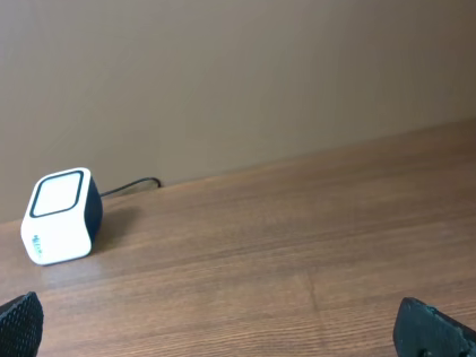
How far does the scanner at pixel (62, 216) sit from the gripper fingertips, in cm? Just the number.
43.7
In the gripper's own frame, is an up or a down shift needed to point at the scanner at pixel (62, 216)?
down
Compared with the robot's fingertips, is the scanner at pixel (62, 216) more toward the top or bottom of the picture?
top
